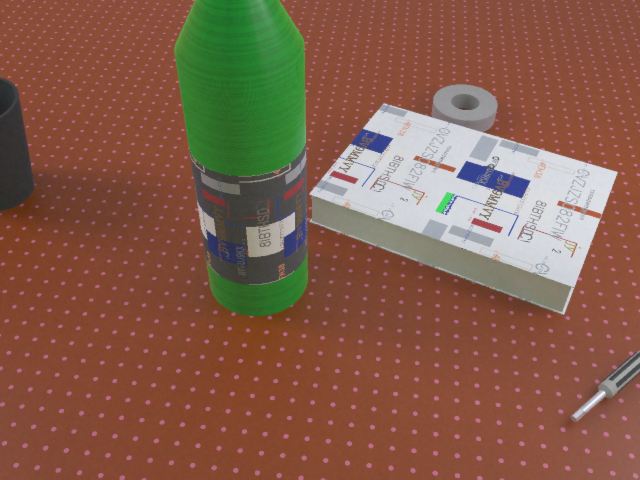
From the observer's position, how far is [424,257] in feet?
2.205

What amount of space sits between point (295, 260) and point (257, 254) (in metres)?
0.041

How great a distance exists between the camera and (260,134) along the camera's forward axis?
1.640 ft

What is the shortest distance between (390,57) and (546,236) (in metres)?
0.378

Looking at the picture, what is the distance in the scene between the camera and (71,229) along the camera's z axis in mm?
707

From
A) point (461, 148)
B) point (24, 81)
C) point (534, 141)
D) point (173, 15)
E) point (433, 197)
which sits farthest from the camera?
point (173, 15)

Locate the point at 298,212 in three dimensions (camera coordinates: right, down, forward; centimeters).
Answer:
(-1.7, -2.1, 57.6)

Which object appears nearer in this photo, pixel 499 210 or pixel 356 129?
pixel 499 210

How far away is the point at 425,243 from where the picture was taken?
660 millimetres

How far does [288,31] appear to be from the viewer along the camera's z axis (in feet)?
1.577

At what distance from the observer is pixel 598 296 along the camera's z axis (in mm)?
648

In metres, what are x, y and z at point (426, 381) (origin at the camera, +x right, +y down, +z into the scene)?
(0.084, 0.112, 0.584)

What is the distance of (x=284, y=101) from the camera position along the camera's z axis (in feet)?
1.618

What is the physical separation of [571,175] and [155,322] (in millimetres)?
413

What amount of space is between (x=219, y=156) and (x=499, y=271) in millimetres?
271

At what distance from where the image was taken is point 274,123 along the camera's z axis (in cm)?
49.9

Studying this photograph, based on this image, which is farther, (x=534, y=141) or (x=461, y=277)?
(x=534, y=141)
